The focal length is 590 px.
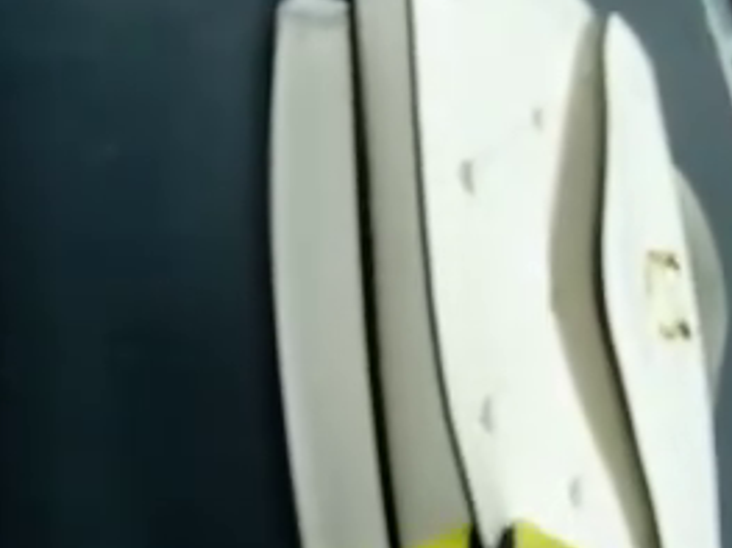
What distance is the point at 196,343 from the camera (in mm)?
134

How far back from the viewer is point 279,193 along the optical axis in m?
0.152

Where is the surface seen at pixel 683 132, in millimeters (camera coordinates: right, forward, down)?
(199, 332, -94)

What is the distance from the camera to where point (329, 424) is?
0.139m

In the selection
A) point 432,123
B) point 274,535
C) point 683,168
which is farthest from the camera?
point 683,168

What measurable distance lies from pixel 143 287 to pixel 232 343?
0.025 metres

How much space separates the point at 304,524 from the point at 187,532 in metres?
0.029

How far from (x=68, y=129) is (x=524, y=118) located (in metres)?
0.106

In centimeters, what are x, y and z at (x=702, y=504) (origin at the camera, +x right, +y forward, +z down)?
(9.9, 14.7, 7.0)

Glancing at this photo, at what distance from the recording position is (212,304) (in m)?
0.138

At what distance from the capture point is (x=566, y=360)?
0.405 ft

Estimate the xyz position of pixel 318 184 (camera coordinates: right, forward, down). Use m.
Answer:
(-0.013, 0.154, -0.023)

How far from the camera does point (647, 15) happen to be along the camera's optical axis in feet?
1.124

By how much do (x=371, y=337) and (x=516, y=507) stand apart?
2.13 inches

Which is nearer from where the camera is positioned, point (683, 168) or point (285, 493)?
point (285, 493)

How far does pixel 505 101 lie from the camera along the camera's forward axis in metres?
0.124

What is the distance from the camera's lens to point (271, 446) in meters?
0.138

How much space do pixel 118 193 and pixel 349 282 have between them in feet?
0.199

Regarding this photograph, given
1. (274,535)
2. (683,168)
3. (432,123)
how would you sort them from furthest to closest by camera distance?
(683,168) > (274,535) > (432,123)

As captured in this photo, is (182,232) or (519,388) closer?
(519,388)

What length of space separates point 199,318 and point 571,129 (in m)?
0.102

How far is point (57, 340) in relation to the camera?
0.115 m

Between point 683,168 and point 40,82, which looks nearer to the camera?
point 40,82
